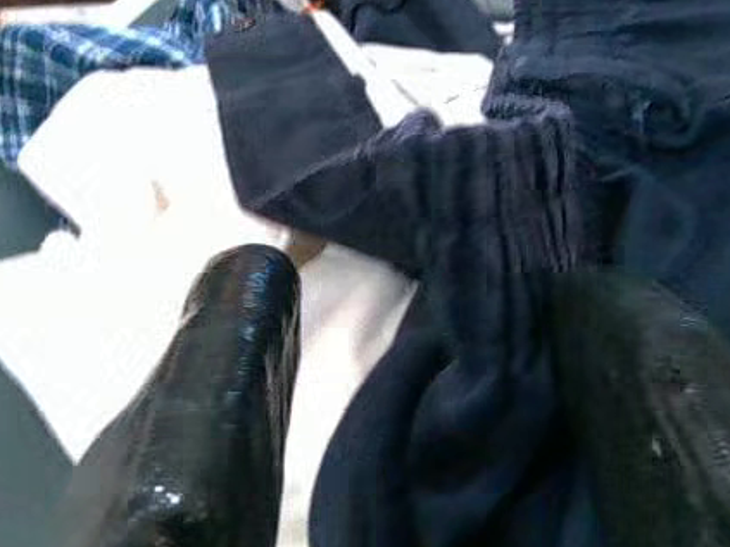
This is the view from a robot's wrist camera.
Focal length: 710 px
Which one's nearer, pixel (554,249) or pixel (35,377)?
pixel (554,249)
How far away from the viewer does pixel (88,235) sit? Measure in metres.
0.207
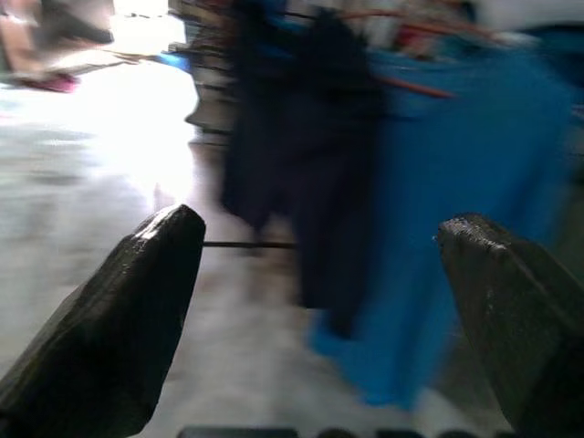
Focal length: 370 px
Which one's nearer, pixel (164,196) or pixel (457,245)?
pixel (457,245)
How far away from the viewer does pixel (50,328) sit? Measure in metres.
0.059
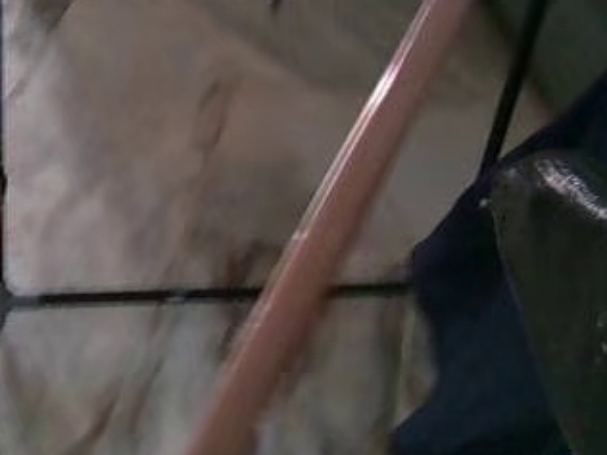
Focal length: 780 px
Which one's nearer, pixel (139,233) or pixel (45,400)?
pixel (45,400)
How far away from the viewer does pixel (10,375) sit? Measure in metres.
0.786
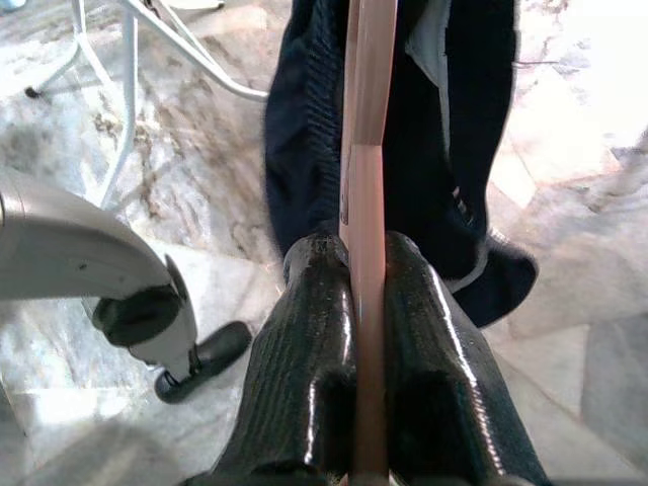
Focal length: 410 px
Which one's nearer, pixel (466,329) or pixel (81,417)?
pixel (466,329)
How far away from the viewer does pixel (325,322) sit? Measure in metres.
0.061
